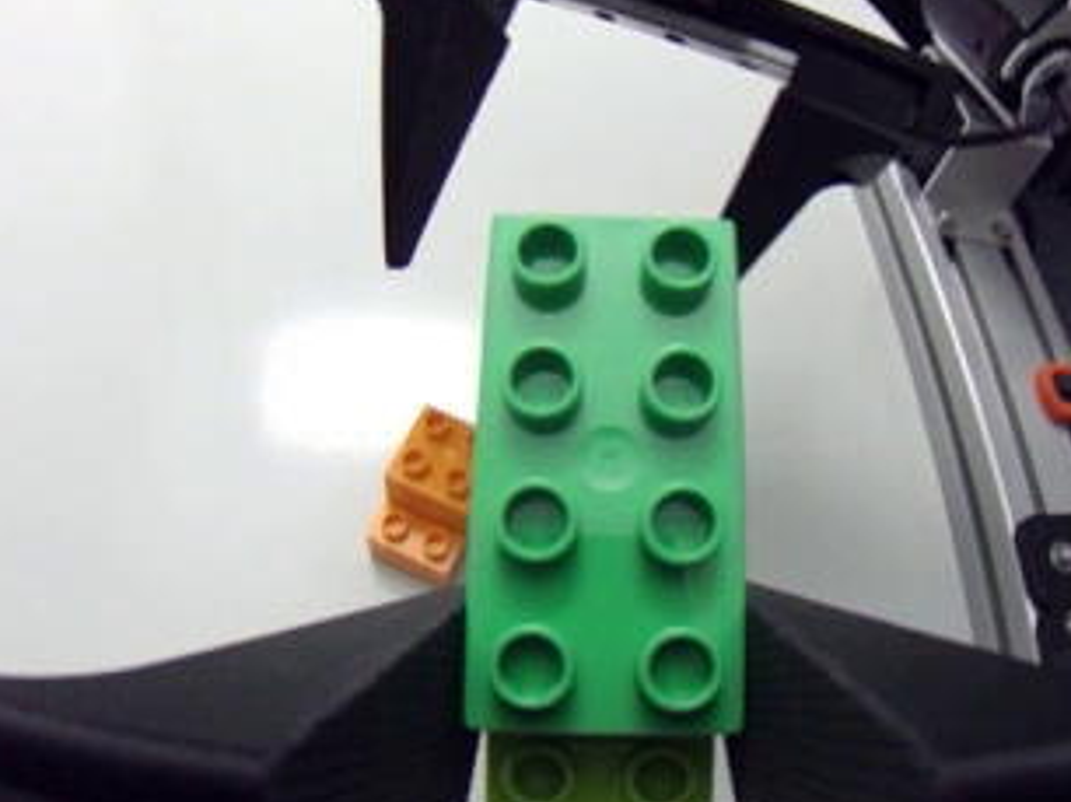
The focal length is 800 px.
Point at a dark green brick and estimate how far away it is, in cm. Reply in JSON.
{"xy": [614, 464], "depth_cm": 9.4}
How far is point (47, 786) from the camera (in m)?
0.036
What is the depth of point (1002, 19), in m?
0.303
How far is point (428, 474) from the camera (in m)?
0.255
